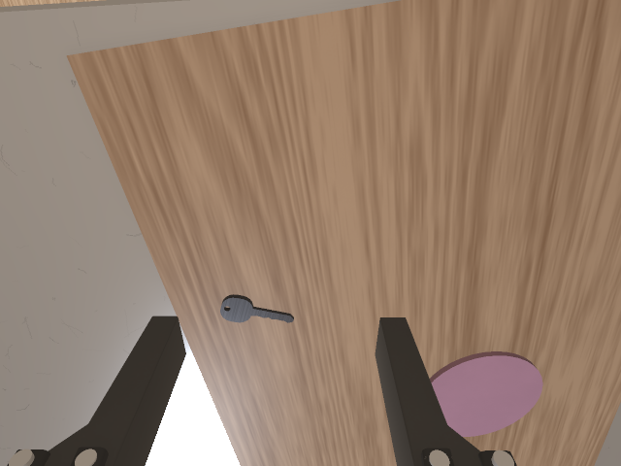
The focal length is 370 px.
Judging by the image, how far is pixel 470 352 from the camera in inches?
10.61

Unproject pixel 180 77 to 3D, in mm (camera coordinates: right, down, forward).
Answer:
(-59, -71, 170)

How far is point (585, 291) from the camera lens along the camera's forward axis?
0.811ft

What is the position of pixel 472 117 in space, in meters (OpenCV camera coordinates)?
(0.081, -0.058, 0.187)

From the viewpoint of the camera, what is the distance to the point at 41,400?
27.0 centimetres

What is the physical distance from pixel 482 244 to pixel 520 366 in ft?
0.381

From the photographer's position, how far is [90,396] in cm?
27.1

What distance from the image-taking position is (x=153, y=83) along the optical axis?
170 mm

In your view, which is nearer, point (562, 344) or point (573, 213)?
point (573, 213)

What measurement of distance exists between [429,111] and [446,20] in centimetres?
3.9

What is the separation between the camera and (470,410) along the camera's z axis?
29.6 cm

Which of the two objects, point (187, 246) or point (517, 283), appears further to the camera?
point (517, 283)

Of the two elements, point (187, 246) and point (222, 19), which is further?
point (187, 246)

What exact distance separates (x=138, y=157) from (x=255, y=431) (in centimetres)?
23.2

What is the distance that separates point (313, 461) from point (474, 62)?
1.071ft

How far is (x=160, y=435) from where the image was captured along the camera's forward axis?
0.297m

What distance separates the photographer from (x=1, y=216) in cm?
19.9
